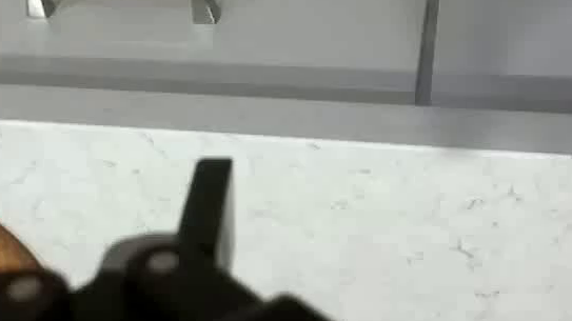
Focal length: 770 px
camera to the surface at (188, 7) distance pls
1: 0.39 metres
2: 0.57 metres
2
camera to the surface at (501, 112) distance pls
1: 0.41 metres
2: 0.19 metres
1
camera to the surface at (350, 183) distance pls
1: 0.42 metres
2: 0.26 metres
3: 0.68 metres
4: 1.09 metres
1
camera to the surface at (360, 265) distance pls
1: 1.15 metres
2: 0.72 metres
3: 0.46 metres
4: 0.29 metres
3
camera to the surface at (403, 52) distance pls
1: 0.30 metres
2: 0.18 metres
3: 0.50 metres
3
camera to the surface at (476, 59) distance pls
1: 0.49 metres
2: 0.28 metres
1
